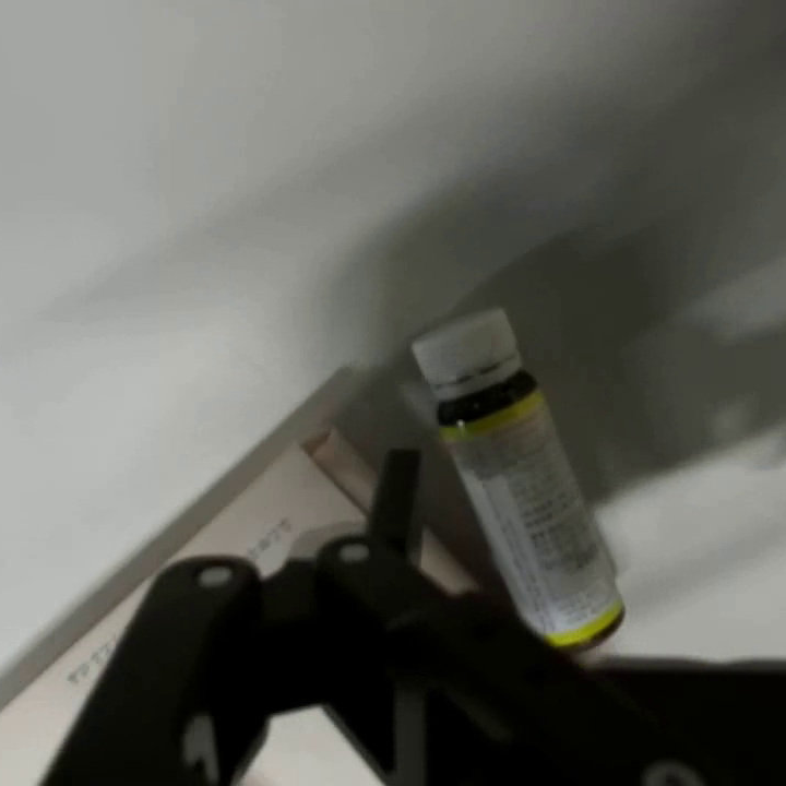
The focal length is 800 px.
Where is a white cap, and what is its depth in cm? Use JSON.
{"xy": [467, 352], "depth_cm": 16.5}
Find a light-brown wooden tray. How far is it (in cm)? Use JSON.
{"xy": [98, 629], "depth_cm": 20.0}
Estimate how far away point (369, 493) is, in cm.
19.7
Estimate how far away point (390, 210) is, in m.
0.183
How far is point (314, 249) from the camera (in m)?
0.185
